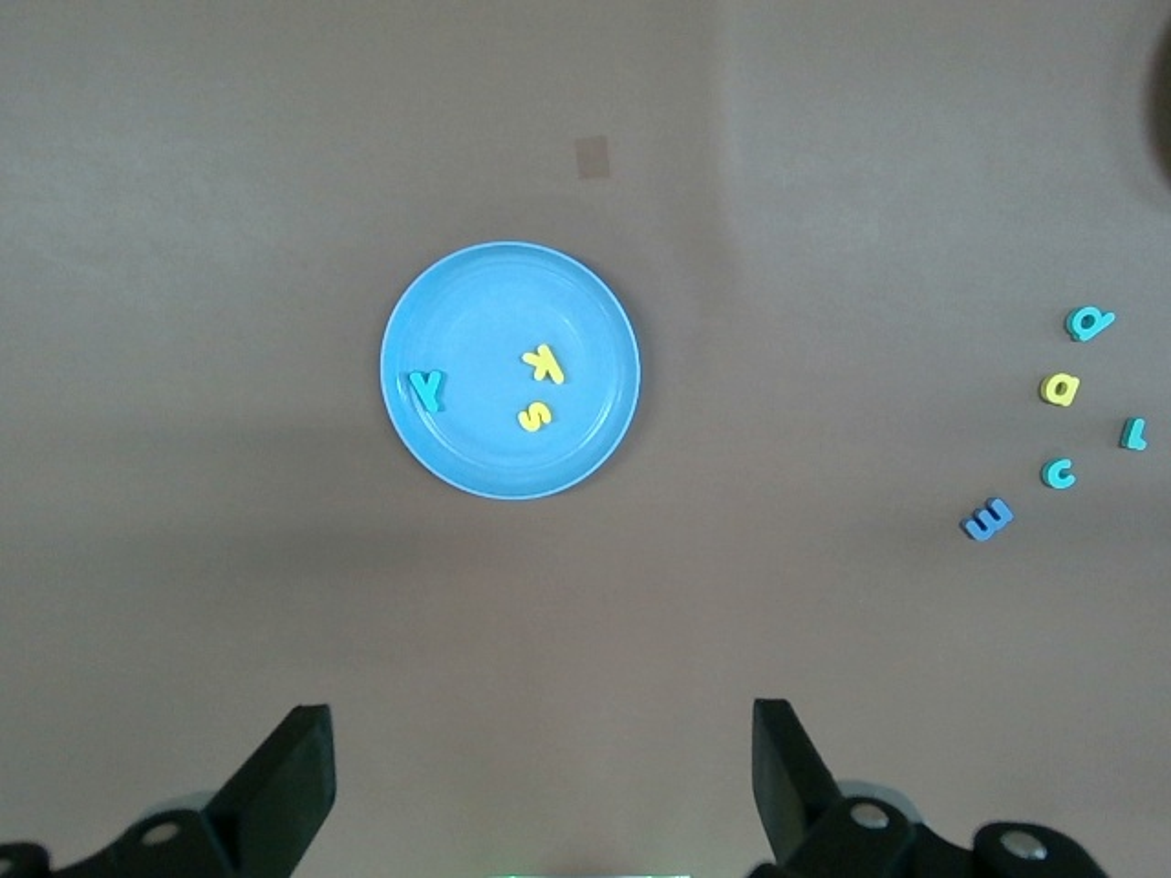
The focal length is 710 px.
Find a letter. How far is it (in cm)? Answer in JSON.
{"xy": [542, 361], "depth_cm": 55.4}
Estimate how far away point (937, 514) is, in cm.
60.0
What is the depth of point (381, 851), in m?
0.65
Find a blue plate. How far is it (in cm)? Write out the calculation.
Location: (505, 319)
Edges: (381, 370), (639, 370)
Apparent size = 639 - 381 = 258 px
Real size ≈ 19.7 cm
Distance = focal length × real size / apparent size = 710 × 19.7 / 258 = 54.2 cm
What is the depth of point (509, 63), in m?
0.52
